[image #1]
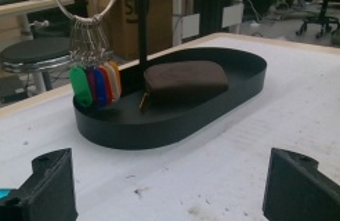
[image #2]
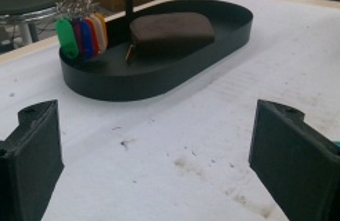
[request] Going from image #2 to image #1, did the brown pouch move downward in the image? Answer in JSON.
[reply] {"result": "yes"}
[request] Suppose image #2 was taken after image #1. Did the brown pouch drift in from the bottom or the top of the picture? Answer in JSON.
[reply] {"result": "the bottom"}
